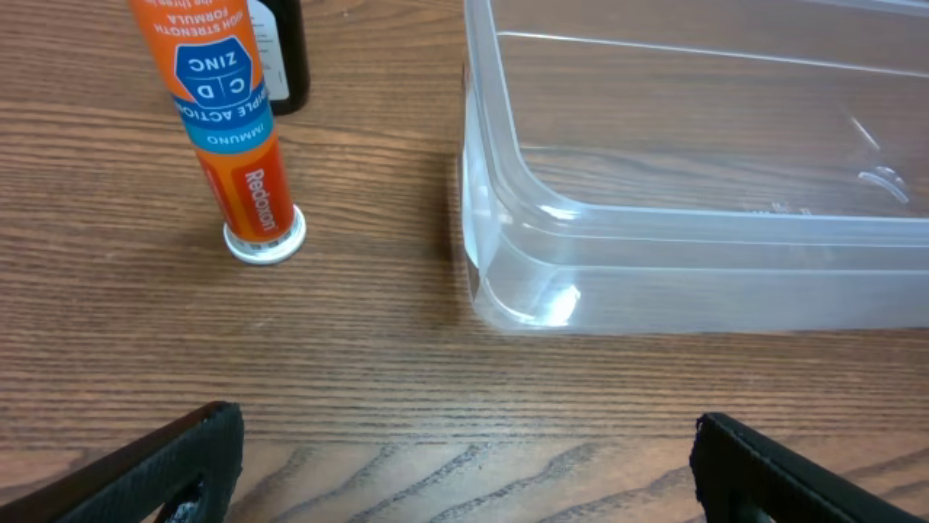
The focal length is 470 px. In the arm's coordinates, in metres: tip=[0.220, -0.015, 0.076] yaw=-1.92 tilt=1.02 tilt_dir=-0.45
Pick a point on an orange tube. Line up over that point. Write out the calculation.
Orange tube: at (198, 34)
Spot straight below the gripper: (422, 485)
Gap right in the image ≈ -0.072 m
Gap up in the image ≈ 0.089 m
Image right, in the arm's axes = (cos(yaw), sin(yaw)) = (cos(-1.92), sin(-1.92)) = (-0.342, -0.940)
Image up, in the arm's axes = (-sin(yaw), cos(yaw)) = (0.940, -0.342)
Move = gap right × image right + gap up × image up = -0.072 × (-0.342, -0.940) + 0.089 × (0.940, -0.342) = (0.108, 0.037) m
Target = tip + move = (0.220, -0.015) + (0.108, 0.037) = (0.328, 0.022) m
Length of the move = √(0.108² + 0.037²) = 0.114 m
Lined up already (within 0.02 m)? 0.114 ≥ 0.02, so no
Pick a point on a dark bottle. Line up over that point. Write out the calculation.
Dark bottle: at (288, 93)
Spot straight below the gripper: (422, 485)
Gap right in the image ≈ -0.081 m
Gap up in the image ≈ 0.179 m
Image right, in the arm's axes = (cos(yaw), sin(yaw)) = (cos(-1.92), sin(-1.92)) = (-0.342, -0.940)
Image up, in the arm's axes = (-sin(yaw), cos(yaw)) = (0.940, -0.342)
Move = gap right × image right + gap up × image up = -0.081 × (-0.342, -0.940) + 0.179 × (0.940, -0.342) = (0.196, 0.015) m
Target = tip + move = (0.220, -0.015) + (0.196, 0.015) = (0.416, 0.000) m
Length of the move = √(0.196² + 0.015²) = 0.197 m
Lined up already (within 0.02 m)? 0.197 ≥ 0.02, so no
